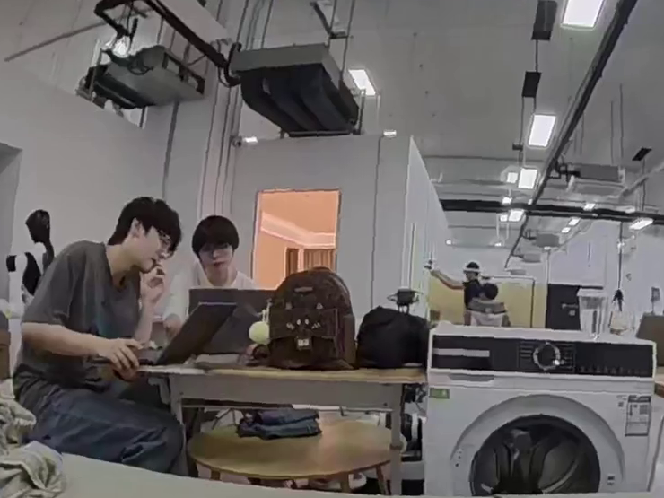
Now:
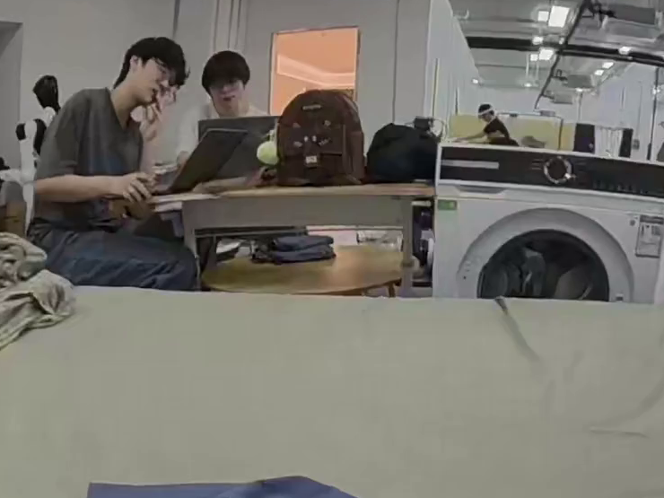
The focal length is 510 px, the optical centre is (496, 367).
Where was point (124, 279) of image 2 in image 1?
[109, 443]
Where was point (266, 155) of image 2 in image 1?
[258, 335]
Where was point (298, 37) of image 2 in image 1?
[282, 196]
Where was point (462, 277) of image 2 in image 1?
[455, 464]
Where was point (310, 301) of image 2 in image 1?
[307, 497]
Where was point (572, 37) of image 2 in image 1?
[540, 197]
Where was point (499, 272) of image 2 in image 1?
[489, 454]
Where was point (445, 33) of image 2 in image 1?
[421, 197]
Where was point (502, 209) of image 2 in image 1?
[494, 397]
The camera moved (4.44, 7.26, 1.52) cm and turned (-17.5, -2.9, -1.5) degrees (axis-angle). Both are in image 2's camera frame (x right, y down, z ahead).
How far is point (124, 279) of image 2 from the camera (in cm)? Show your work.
Match in image 1: (109, 443)
Lens distortion: too large to triangulate
Depth by eye ≈ 119.7 cm
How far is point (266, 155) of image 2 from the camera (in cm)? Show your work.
Match in image 1: (258, 335)
Lens distortion: too large to triangulate
Depth by eye ≈ 113.8 cm
